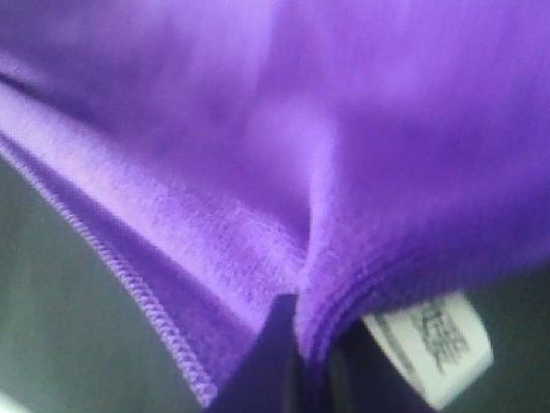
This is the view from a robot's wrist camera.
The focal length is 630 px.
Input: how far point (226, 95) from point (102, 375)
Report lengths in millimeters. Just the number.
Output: 175
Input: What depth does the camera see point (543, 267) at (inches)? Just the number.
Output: 8.0
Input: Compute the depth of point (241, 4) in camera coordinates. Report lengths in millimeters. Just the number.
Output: 269
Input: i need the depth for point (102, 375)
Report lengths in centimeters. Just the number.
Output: 35.2
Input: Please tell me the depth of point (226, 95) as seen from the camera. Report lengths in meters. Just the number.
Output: 0.273
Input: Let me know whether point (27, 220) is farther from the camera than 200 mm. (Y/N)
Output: Y
